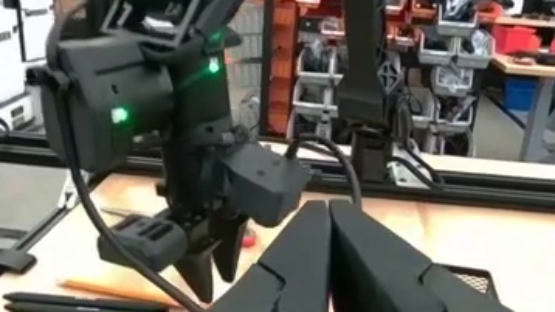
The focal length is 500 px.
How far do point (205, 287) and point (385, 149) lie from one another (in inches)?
13.80

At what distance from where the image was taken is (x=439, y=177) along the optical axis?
680 millimetres

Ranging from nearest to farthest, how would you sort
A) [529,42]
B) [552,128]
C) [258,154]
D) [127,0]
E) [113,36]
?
[113,36], [127,0], [258,154], [529,42], [552,128]

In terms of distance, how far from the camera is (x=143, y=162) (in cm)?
69.7

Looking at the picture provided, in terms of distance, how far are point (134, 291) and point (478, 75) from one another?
204.9 centimetres

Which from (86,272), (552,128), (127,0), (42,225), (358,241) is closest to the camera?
(358,241)

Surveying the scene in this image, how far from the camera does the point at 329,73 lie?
218.1cm

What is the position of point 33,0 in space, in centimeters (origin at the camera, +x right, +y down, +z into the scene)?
(-171.9, -109.2, 346.1)

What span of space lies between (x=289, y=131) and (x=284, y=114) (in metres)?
0.086

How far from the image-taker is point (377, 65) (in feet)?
1.901

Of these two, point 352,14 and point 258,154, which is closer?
point 258,154

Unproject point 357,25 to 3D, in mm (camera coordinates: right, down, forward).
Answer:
(90, -148, 561)

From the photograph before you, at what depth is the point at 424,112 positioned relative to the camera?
87.82 inches

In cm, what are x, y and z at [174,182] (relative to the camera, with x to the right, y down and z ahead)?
(-7.3, 1.8, 35.5)

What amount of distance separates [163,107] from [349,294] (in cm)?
25.4

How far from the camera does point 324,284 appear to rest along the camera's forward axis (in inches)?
2.68

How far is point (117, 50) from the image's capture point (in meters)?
0.289

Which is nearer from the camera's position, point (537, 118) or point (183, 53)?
point (183, 53)

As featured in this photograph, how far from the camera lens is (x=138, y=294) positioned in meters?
0.454

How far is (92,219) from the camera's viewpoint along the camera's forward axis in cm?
32.2

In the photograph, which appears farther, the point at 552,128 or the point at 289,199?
the point at 552,128

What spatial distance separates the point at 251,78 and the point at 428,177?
2013 mm

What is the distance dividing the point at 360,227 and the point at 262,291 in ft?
0.089
